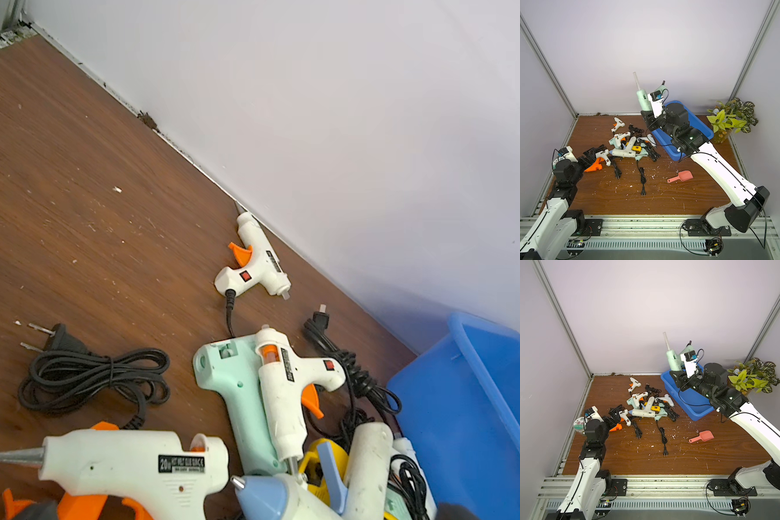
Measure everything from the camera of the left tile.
Relative to the camera, the surface at 184,443 sits at a depth of 27.9 cm.
The white glue gun at 150,472 has a depth from the camera of 19.5 cm.
When the surface at 130,76 and the surface at 339,455 are compared by camera distance, the farther is the surface at 130,76.
The distance of the surface at 233,396 from the white glue gun at 150,472 is about 12.0 cm.
The surface at 149,314 is at a depth of 32.6 cm.
The surface at 327,332 lies at roughly 50.3 cm from the camera.
The camera is separated from the surface at 409,400 by 47.8 cm.
The distance between the lens and the surface at 233,396 is 31.0 cm.
